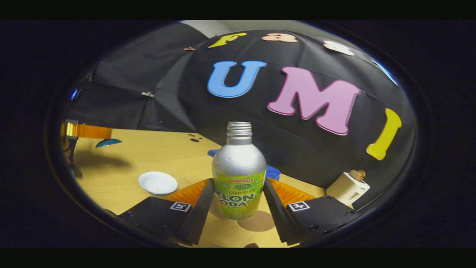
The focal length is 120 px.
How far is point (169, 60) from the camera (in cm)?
40.9
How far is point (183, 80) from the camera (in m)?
0.50
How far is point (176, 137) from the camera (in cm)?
45.9
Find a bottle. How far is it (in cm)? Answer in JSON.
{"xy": [238, 175], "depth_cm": 10.4}
